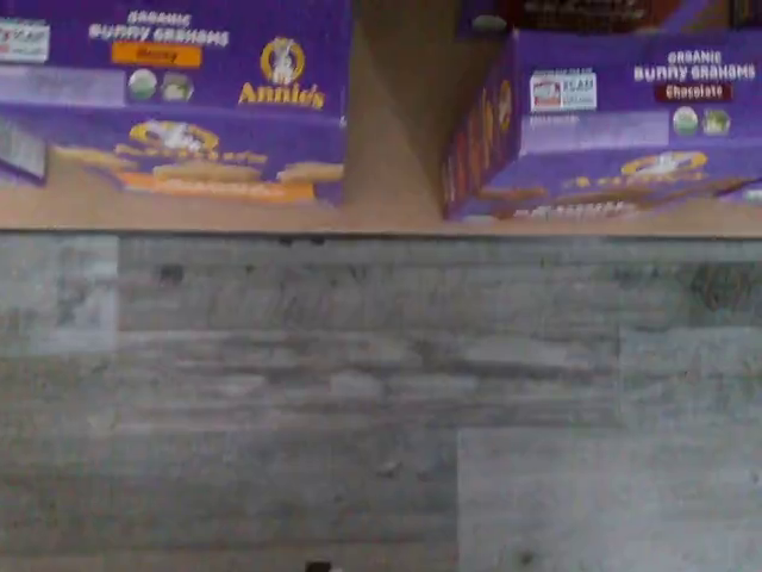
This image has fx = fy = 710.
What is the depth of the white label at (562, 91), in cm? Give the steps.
Physical span ≈ 2.5 cm
Edge pixels: (530, 91), (595, 91)
Span in pixels = 595 - 530 = 65 px
Depth = focal length × physical span / span in pixels = 710 × 2.5 / 65 = 27.3 cm
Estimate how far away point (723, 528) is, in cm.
55.1
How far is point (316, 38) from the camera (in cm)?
26.7
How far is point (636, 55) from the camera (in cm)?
27.3
